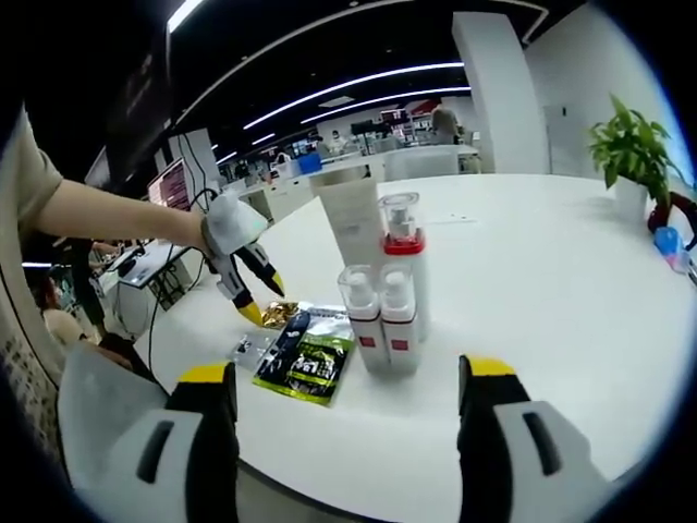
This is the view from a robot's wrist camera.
From the viewpoint of this photo, the surface at 477,106 is 1942 millimeters away.
Measured from the camera, the surface at 302,319 sits behind the surface at 322,408 by 133 millimeters.
Along the camera's viewing axis, the tube at pixel 352,217 is 218 millimeters out.
From where the picture was taken, the surface at 190,113 is about 2863 millimeters away.
Taking depth into account, the tube at pixel 352,217 and the surface at 190,113 are 4789 millimeters apart.
Of the pair the surface at 184,205 and the surface at 325,440, the one farther out is the surface at 184,205.
The range from the camera to the surface at 242,182 is 3439 millimeters.
